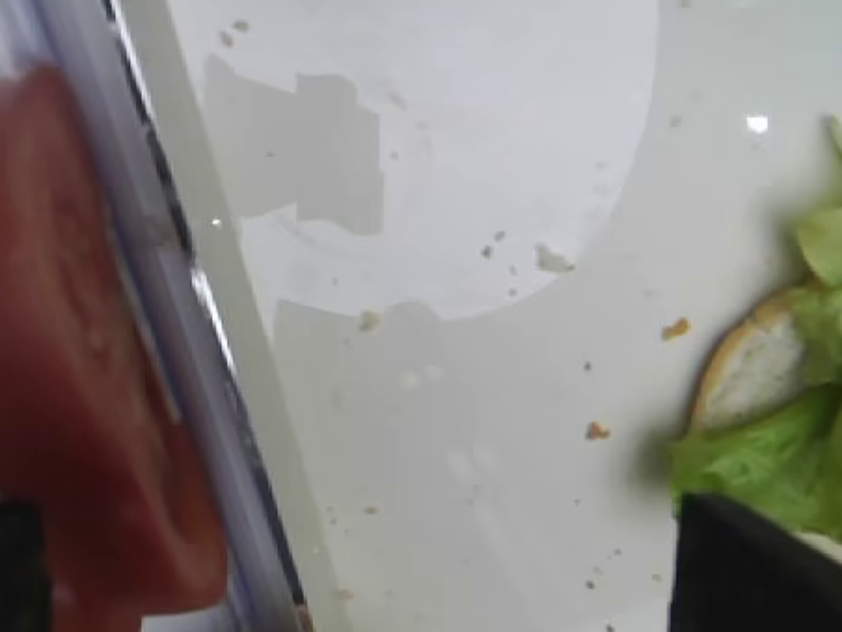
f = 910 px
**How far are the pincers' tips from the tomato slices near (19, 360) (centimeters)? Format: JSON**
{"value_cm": 5.1}

